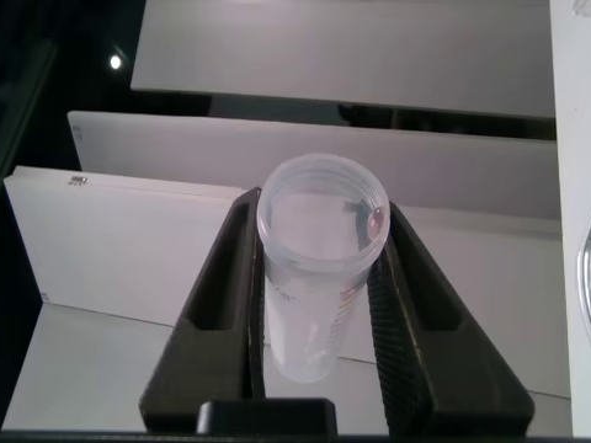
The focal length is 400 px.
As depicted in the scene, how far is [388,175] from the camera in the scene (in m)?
1.046

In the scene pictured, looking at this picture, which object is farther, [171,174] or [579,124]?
[171,174]

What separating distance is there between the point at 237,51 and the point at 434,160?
0.890m

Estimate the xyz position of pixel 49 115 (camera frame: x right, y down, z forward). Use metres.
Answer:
(-1.259, -0.546, 1.959)

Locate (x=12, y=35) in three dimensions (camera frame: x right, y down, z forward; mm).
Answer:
(-1469, -971, 1969)

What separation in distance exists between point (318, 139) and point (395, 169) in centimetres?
21.4

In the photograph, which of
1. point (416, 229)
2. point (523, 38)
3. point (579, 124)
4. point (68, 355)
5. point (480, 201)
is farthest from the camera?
point (523, 38)

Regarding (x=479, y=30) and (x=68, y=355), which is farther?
(x=479, y=30)

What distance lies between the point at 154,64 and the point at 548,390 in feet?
5.339

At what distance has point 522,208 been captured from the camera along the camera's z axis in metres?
1.014

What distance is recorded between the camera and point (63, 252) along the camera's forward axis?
3.519 ft

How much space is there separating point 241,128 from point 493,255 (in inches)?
26.71

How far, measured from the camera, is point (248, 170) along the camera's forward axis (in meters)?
1.115

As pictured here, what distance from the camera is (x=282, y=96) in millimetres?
1463

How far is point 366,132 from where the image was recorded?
3.374 feet

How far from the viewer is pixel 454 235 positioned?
0.822m

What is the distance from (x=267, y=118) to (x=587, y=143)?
127.9cm

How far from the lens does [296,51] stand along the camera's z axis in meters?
1.463

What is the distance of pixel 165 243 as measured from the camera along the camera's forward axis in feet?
3.217

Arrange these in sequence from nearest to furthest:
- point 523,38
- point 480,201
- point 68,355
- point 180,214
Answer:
1. point 180,214
2. point 480,201
3. point 68,355
4. point 523,38

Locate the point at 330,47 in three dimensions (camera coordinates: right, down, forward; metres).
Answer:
(0.126, -0.634, 1.452)

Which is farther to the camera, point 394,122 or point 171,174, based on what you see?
point 394,122

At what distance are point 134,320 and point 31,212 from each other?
40.9cm
